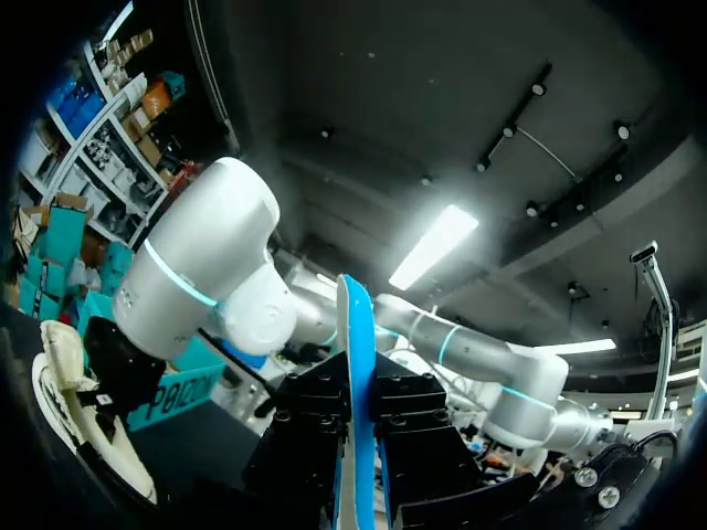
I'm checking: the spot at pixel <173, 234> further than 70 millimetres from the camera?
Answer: yep
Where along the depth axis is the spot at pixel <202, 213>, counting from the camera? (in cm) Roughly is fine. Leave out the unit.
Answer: 14
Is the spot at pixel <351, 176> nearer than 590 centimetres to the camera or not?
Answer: yep
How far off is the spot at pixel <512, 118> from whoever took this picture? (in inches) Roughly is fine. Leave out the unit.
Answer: 48
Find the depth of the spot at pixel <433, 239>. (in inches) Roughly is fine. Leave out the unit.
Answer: 95
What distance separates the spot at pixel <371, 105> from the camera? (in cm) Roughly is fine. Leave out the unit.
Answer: 181
